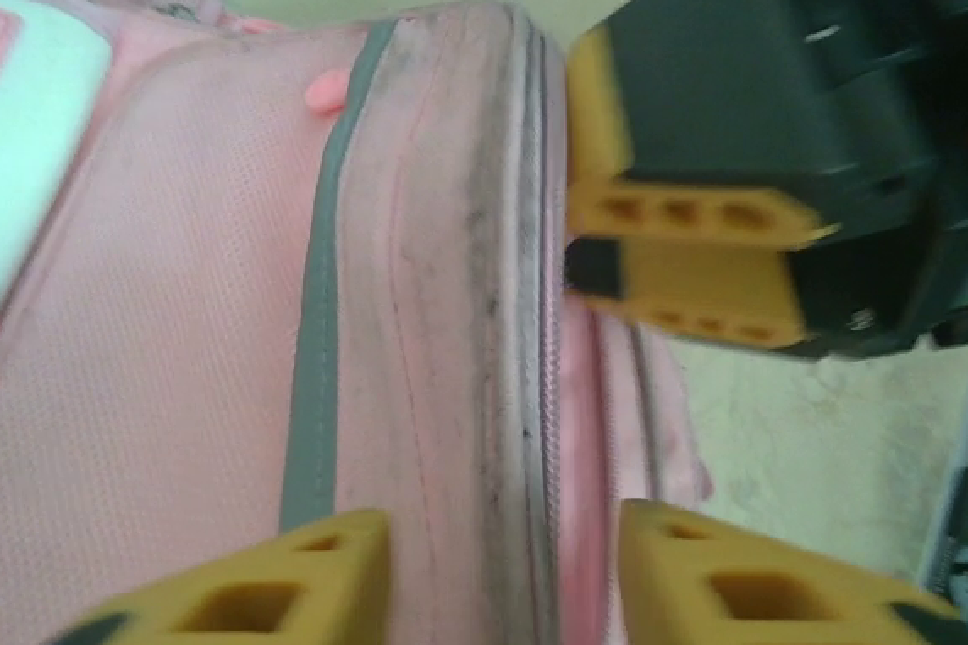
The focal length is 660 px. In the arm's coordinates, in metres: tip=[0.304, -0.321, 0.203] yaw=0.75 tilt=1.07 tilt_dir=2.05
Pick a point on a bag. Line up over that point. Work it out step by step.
Bag: pixel (181, 298)
Going straight down, the gripper lands at: (271, 625)
Error right in the picture ≈ -0.054 m
Error up in the picture ≈ 0.076 m
Picture right, in the arm's axes = (cos(yaw), sin(yaw)) = (cos(0.75), sin(0.75)) = (0.732, 0.682)
Picture up, in the arm's axes = (-sin(yaw), cos(yaw)) = (-0.682, 0.732)
Move = error right · picture right + error up · picture up = -0.054 · (0.732, 0.682) + 0.076 · (-0.682, 0.732) = (-0.091, 0.019) m
New position = tip + move = (0.304, -0.321) + (-0.091, 0.019) = (0.213, -0.302) m
Length of the move = √((-0.091)² + 0.019²) = 0.093 m
Already lined up (within 0.02 m)? 0.093 ≥ 0.02, so no
